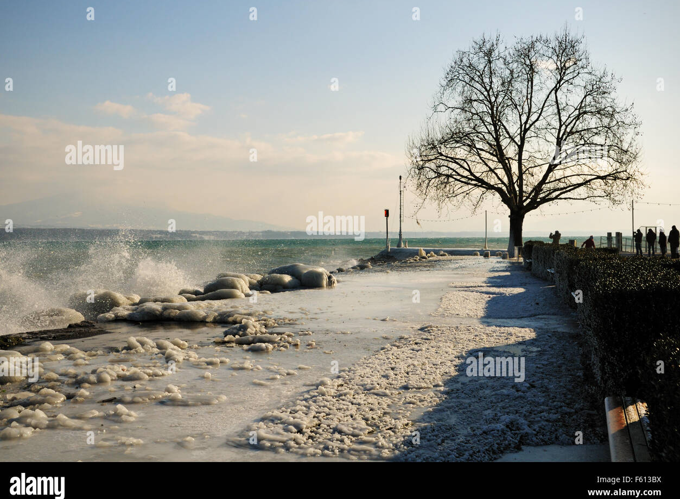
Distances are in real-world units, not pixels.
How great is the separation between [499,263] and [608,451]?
963 inches

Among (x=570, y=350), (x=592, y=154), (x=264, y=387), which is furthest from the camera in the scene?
(x=592, y=154)

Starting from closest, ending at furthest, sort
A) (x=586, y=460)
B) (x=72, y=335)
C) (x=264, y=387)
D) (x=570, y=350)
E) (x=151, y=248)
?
(x=586, y=460), (x=264, y=387), (x=570, y=350), (x=72, y=335), (x=151, y=248)

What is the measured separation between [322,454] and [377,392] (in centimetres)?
167

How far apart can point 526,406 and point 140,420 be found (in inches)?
148

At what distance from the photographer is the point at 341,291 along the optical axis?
16.8m

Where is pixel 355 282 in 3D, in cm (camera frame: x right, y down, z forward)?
(64, 134, 1991)

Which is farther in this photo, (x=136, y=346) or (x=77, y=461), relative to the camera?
(x=136, y=346)

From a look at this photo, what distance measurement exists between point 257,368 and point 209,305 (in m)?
7.00

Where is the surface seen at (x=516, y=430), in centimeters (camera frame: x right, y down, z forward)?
(154, 158, 428)

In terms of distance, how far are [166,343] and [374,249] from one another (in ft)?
199

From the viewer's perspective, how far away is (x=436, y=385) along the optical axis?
18.5ft

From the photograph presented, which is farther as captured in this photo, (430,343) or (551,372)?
(430,343)

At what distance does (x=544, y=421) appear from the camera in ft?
14.7

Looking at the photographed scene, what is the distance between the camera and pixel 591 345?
5.75m

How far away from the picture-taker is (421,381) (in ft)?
19.0

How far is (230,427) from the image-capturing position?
14.7 feet

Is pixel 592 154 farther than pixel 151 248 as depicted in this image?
No

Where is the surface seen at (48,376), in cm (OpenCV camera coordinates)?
(-379, 165, 630)

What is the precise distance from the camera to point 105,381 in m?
6.01

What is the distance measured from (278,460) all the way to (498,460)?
168 cm

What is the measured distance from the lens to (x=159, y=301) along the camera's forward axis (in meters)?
14.4
